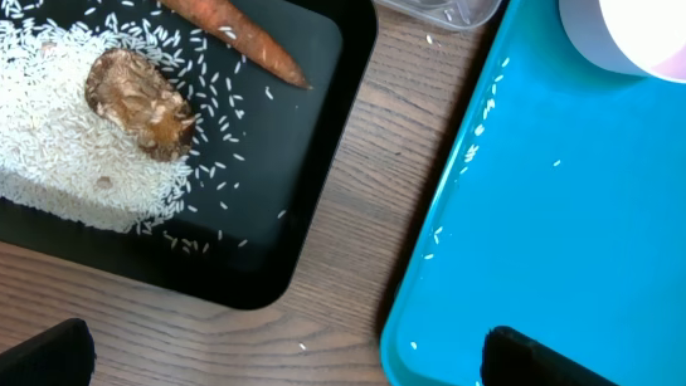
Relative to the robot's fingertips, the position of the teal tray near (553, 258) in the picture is higher.
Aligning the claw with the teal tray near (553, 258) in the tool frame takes 18.4 centimeters to the right and 9.0 centimeters down.
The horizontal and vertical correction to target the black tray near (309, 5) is 1.2 centimeters to the right and 6.8 centimeters up.
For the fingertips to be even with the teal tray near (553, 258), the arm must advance 16.5 centimeters.
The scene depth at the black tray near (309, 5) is 23.9 centimeters.
